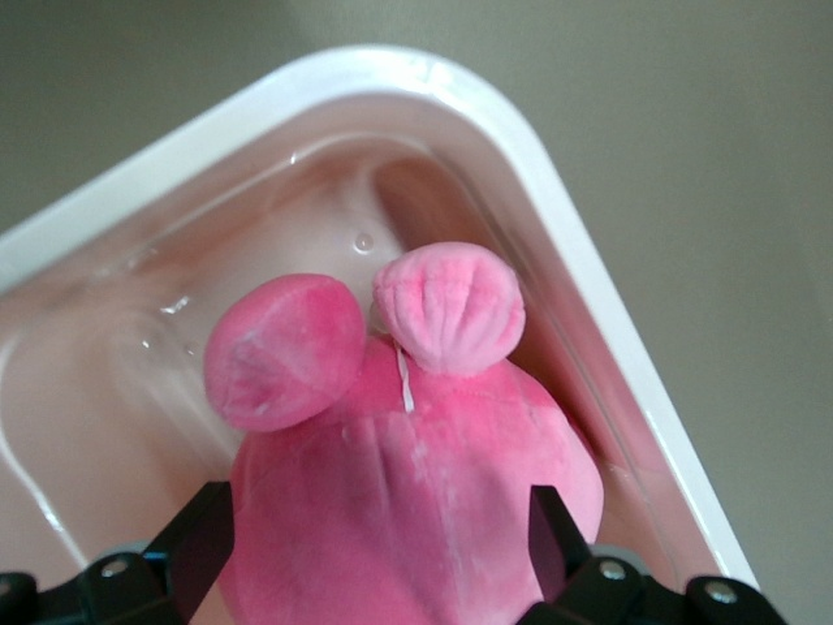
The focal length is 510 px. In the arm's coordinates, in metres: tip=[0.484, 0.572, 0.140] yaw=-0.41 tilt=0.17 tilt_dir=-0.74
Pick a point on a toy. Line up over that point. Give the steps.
Toy: pixel (395, 452)
Where the gripper would land: (383, 482)
Offset right in the image ≈ 0.005 m
Offset up in the image ≈ 0.010 m
Image right, in the arm's axes = (cos(yaw), sin(yaw)) = (cos(-0.41), sin(-0.41)) = (0.917, -0.399)
Image up, in the arm's axes = (-sin(yaw), cos(yaw)) = (0.399, 0.917)
Move = offset right × image right + offset up × image up = 0.005 × (0.917, -0.399) + 0.010 × (0.399, 0.917) = (0.009, 0.007) m
New position = tip + move = (0.484, 0.572) + (0.009, 0.007) = (0.493, 0.579) m
Distance to move = √(0.009² + 0.007²) = 0.011 m
Lined up before the move (within 0.02 m)? 0.011 < 0.02, so yes
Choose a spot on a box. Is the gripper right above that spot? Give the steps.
Box: pixel (362, 155)
Where the gripper would land: (383, 482)
Offset right in the image ≈ 0.000 m
Offset up in the image ≈ 0.116 m
Image right, in the arm's axes = (cos(yaw), sin(yaw)) = (cos(-0.41), sin(-0.41)) = (0.917, -0.399)
Image up, in the arm's axes = (-sin(yaw), cos(yaw)) = (0.399, 0.917)
Move = offset right × image right + offset up × image up = 0.000 × (0.917, -0.399) + 0.116 × (0.399, 0.917) = (0.046, 0.106) m
New position = tip + move = (0.484, 0.572) + (0.046, 0.106) = (0.530, 0.678) m
Distance to move = √(0.046² + 0.106²) = 0.116 m
Lined up (within 0.02 m)? 0.116 ≥ 0.02, so no
